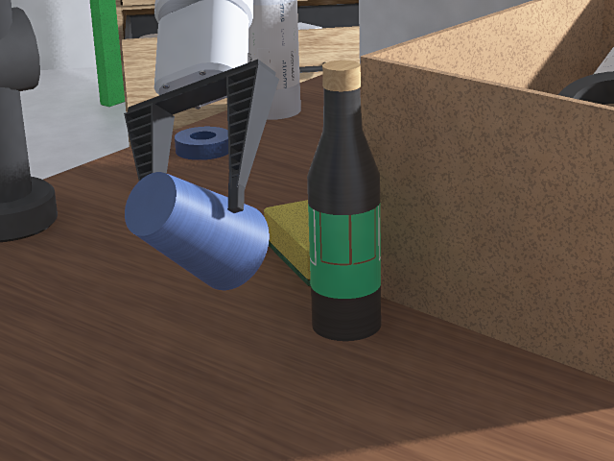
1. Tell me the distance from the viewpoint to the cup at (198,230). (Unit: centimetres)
about 81.5 cm
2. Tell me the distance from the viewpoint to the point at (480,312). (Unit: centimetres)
about 102.0 cm
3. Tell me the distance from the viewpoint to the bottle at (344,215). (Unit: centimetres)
about 97.7 cm
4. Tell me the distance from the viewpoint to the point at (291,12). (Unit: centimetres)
about 153.8 cm
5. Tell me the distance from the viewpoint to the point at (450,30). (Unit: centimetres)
about 109.8 cm
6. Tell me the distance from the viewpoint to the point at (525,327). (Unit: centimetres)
about 99.1 cm
